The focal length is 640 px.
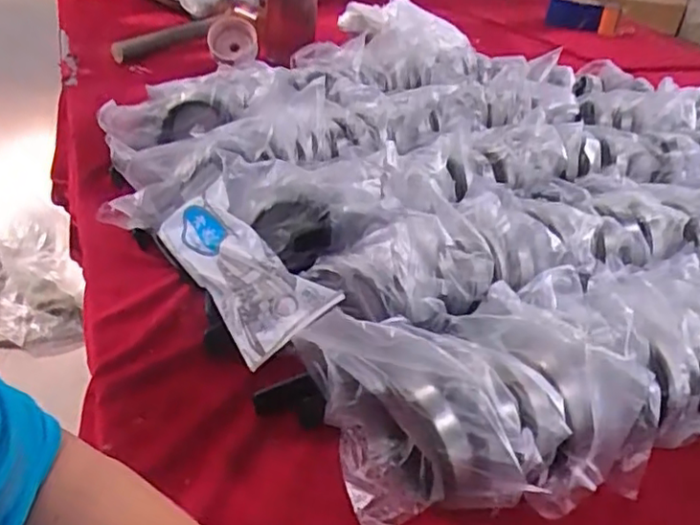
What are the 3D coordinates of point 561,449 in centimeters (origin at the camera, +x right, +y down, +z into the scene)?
(12.3, 10.9, 36.8)

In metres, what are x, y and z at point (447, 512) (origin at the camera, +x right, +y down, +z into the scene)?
(0.057, 0.145, 0.368)

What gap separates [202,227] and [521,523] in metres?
0.312

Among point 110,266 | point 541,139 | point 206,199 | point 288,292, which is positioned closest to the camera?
point 288,292

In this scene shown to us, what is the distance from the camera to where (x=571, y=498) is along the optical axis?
1.207ft

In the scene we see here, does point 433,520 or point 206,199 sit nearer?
point 433,520

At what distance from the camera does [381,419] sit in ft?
1.235

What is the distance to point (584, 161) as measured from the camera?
26.38 inches

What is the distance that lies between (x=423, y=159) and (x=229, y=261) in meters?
0.227

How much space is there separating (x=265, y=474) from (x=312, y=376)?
2.58 inches

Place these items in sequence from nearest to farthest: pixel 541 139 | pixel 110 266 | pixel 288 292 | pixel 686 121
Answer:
pixel 288 292, pixel 110 266, pixel 541 139, pixel 686 121

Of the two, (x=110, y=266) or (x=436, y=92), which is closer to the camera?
(x=110, y=266)

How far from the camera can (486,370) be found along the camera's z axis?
14.65 inches

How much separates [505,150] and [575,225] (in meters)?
0.142

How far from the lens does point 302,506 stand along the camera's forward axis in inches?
14.59

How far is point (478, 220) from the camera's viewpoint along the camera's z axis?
0.518 metres

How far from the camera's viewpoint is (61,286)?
1.489m

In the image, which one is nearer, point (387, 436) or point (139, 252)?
point (387, 436)

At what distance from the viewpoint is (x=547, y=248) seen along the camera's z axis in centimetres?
48.1

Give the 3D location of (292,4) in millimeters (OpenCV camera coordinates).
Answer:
(-96, -431, 1062)

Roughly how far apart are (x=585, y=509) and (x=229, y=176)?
1.149ft

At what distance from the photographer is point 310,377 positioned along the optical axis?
39.8 centimetres

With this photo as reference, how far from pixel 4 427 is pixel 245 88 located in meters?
0.485
